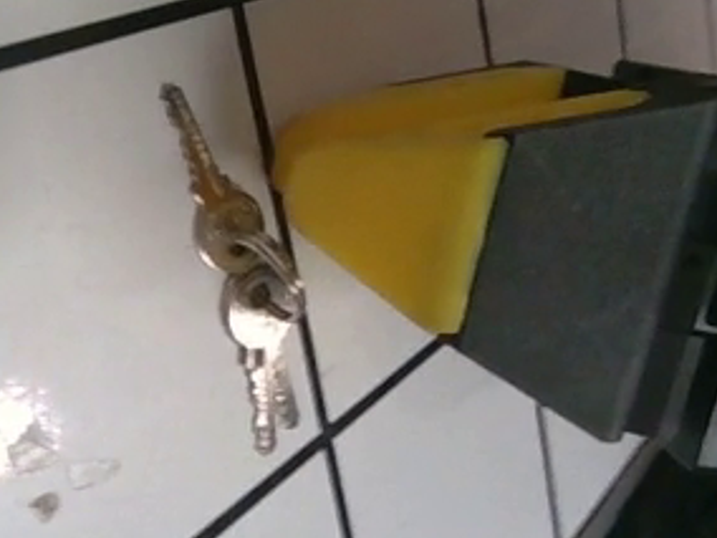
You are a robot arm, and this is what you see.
Compute the depth of the spot at pixel x=273, y=392 in camera coordinates. Use centimeters. Answer in a sentence.

I'd estimate 21.3 cm.

Identify the one closer to the camera: the spot at pixel x=273, y=402 or the spot at pixel x=698, y=248. Tell me briefly.

The spot at pixel x=698, y=248, by the look of it.

Distance from camera: which is greater, the spot at pixel x=130, y=418 or the spot at pixel x=359, y=77? Answer in a sentence.

The spot at pixel x=359, y=77 is the more distant one.

What is the distance between the camera and the spot at pixel x=379, y=119? Use centimeters. Tell me briefly.

19.6 cm or so.

Now find how far the spot at pixel x=359, y=77 is from the spot at pixel x=273, y=402. Use centimeters. Tell me briefly.

Just about 7.8 cm.

i need the depth for the spot at pixel x=528, y=364
Use centimeters. Tell me briefly.

Looks like 17.1 cm.

How far from the spot at pixel x=379, y=119 is the spot at pixel x=528, y=364? Use centimeters. Answer in a sentence.

It's about 5.7 cm.

